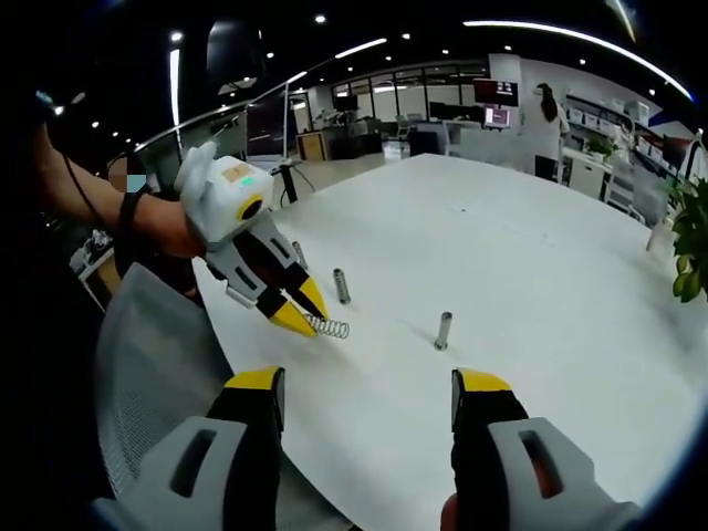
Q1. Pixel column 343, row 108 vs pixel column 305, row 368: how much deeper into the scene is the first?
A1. Pixel column 343, row 108 sits deeper in the scene than pixel column 305, row 368, by 4276 millimeters.

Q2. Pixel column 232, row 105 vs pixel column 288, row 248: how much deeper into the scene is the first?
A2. Pixel column 232, row 105 sits deeper in the scene than pixel column 288, row 248, by 4006 millimeters.

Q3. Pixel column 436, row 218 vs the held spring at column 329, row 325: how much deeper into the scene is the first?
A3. Pixel column 436, row 218 sits deeper in the scene than the held spring at column 329, row 325, by 289 millimeters.

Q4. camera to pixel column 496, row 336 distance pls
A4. Relative to the camera, pixel column 496, row 336 sits at a depth of 260 millimeters.

